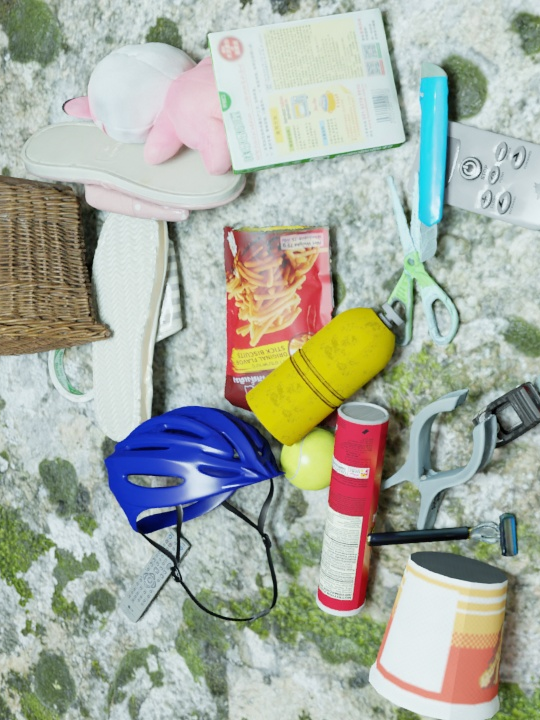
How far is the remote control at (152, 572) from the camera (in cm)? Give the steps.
Edge pixels: (186, 540), (130, 621)
Real size parallel to the image plane ≈ 11.7 cm
Apparent size = √((186 - 130)² + (621 - 540)²) = 98 px
Focal length ≈ 920 px
Distance = focal length × real size / apparent size = 920 × 11.7 / 98 = 109.8 cm
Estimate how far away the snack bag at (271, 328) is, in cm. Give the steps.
Edge pixels: (246, 228), (247, 409)
Real size parallel to the image plane ≈ 19.0 cm
Apparent size = √((247 - 246)² + (409 - 228)²) = 181 px
Distance = focal length × real size / apparent size = 920 × 19.0 / 181 = 96.6 cm
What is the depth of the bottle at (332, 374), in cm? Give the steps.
Edge pixels: (261, 425), (396, 309)
Real size parallel to the image plane ≈ 17.4 cm
Apparent size = √((396 - 261)² + (425 - 309)²) = 178 px
Distance = focal length × real size / apparent size = 920 × 17.4 / 178 = 89.9 cm
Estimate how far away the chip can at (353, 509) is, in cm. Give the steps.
Edge pixels: (363, 401), (339, 615)
Real size parallel to the image plane ≈ 21.5 cm
Apparent size = √((363 - 339)² + (615 - 401)²) = 215 px
Distance = focal length × real size / apparent size = 920 × 21.5 / 215 = 92.0 cm
